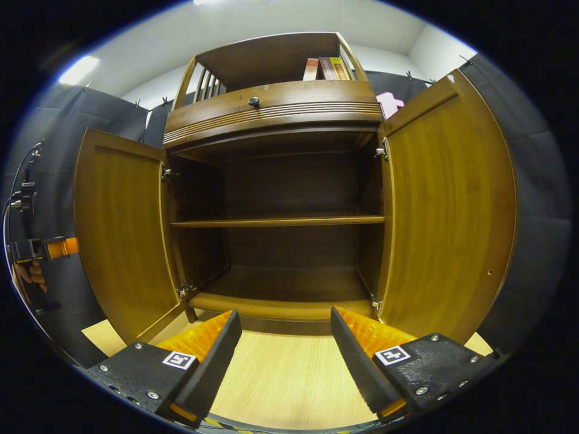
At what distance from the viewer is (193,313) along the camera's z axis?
52.4 cm

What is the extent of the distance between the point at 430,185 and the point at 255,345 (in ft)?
1.91

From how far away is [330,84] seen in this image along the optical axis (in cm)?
35.3

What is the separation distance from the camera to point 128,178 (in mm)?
319

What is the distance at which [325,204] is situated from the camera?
29.67 inches

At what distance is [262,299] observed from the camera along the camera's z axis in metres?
0.54

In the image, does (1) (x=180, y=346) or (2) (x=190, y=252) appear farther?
(2) (x=190, y=252)

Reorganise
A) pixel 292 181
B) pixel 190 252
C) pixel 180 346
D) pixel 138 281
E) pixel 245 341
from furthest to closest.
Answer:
pixel 292 181, pixel 190 252, pixel 245 341, pixel 138 281, pixel 180 346

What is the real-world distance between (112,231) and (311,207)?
0.68 m

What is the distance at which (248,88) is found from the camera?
0.39 metres

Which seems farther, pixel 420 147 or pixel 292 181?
pixel 292 181

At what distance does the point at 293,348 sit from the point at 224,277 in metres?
0.44

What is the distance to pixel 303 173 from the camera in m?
0.76

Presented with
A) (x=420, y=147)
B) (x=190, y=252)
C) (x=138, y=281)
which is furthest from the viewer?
(x=190, y=252)

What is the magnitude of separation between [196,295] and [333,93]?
0.78 m

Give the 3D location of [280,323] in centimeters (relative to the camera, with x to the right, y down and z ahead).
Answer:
(-2.3, 39.7, 54.1)

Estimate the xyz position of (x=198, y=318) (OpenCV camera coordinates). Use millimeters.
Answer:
(-316, 408, 536)

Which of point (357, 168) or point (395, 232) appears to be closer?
point (395, 232)

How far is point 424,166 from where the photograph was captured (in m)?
0.22

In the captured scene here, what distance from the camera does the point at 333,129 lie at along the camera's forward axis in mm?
375

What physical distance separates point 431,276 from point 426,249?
46 millimetres

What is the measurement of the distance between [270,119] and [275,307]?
552 mm

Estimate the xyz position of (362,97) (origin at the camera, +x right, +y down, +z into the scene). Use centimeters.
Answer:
(17.3, -31.3, 34.3)
